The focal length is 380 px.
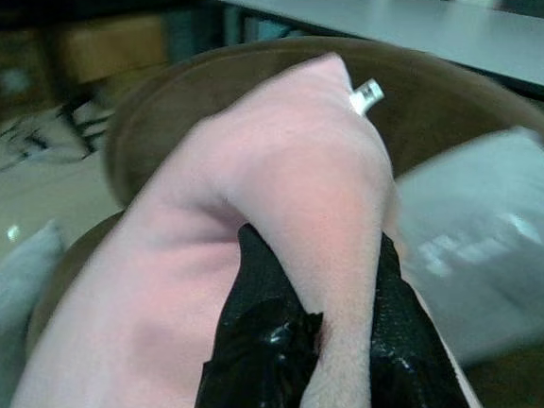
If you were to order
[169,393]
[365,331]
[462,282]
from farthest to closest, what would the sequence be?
[462,282] > [169,393] > [365,331]

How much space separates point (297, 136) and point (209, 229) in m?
0.039

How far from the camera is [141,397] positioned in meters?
0.102

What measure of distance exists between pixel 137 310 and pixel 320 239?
7.3 cm

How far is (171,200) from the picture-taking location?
119 mm

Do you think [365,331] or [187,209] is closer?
[365,331]

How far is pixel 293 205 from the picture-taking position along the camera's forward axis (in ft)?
0.221

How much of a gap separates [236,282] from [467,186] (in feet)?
1.172

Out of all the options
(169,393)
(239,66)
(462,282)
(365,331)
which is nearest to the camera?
(365,331)

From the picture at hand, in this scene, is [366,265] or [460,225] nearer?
[366,265]

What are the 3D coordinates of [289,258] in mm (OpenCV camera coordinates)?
(3, 9, 65)

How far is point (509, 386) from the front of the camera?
376 mm

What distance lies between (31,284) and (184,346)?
2.306 ft

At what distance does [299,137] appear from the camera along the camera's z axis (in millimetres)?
85

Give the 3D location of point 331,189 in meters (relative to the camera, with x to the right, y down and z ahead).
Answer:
(0.011, -0.003, 0.068)

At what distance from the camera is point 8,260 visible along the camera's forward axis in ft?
2.396

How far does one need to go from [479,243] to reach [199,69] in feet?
2.030

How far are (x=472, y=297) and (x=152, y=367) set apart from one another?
1.003 feet

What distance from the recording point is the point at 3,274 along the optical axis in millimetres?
694

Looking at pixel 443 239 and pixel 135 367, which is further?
pixel 443 239

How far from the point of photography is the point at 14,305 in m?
0.645

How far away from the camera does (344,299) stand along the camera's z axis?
5.9 cm

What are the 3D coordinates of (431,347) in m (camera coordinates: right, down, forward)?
(0.024, 0.021, 0.057)
